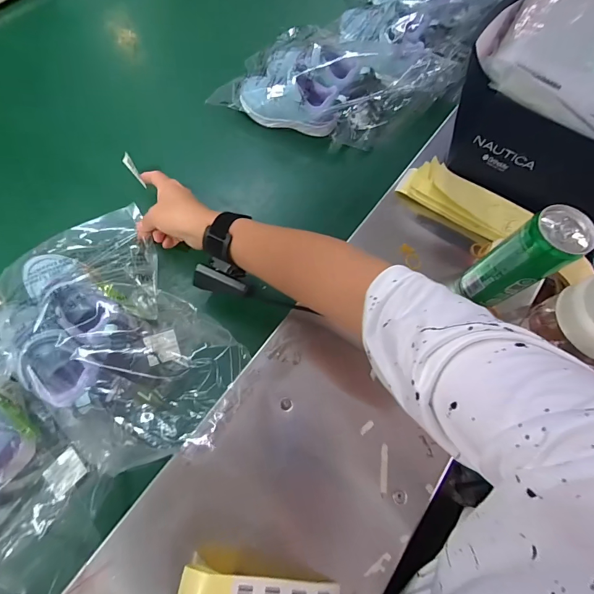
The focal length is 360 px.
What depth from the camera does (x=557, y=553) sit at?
7.77 inches

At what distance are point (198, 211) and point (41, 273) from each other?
19.6 cm

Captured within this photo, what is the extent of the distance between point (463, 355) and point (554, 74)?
53.2cm

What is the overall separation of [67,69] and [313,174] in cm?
49.1

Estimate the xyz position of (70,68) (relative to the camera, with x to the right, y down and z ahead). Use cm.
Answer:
(-41.3, -41.6, 61.4)

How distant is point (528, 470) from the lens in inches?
7.80

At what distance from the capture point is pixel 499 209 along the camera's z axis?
1.607 ft

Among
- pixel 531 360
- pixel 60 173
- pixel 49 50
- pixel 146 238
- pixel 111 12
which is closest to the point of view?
pixel 531 360

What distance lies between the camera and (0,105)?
551mm

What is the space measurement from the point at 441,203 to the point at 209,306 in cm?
34.6

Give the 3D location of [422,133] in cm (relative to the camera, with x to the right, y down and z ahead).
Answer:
(20.1, -26.7, 57.9)

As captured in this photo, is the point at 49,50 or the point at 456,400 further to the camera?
the point at 49,50

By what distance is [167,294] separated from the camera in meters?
0.457

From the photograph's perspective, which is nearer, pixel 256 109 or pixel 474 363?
pixel 474 363

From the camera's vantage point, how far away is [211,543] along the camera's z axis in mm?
355

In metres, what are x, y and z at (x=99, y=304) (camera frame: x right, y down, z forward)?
(-0.211, 0.007, 0.370)

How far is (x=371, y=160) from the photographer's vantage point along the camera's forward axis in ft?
1.873

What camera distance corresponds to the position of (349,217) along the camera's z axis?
1.741 ft

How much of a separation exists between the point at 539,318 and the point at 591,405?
0.317 meters

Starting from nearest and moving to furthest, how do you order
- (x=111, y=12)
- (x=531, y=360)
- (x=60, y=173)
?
(x=531, y=360)
(x=60, y=173)
(x=111, y=12)

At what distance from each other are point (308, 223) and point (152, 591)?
0.465m

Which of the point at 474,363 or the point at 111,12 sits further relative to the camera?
the point at 111,12

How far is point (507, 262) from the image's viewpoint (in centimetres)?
38.7
